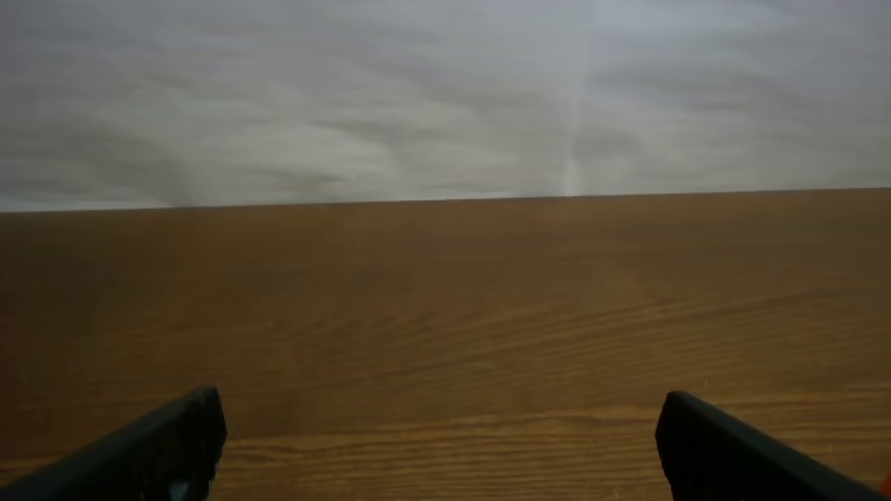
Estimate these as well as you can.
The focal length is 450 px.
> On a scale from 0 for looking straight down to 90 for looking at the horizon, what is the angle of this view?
61 degrees
